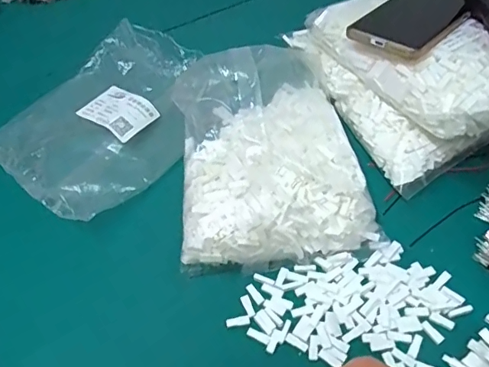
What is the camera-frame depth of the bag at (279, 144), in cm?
46.6
